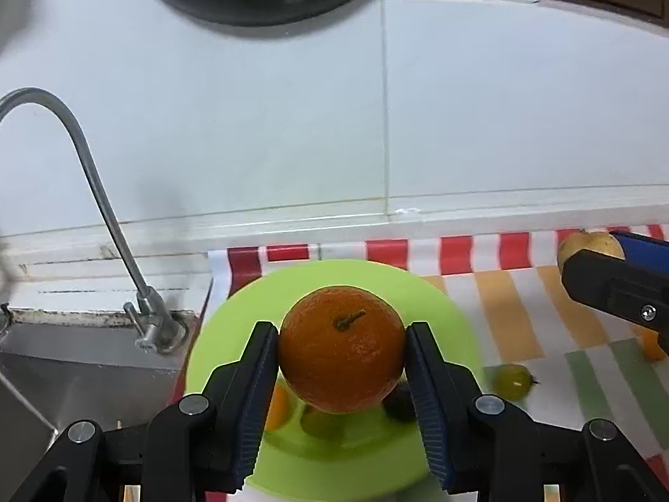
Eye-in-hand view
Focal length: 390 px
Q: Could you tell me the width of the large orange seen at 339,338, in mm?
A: 35 millimetres.
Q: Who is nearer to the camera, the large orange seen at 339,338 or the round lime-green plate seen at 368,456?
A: The large orange.
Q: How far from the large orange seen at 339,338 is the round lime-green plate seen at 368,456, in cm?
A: 16.4 centimetres.
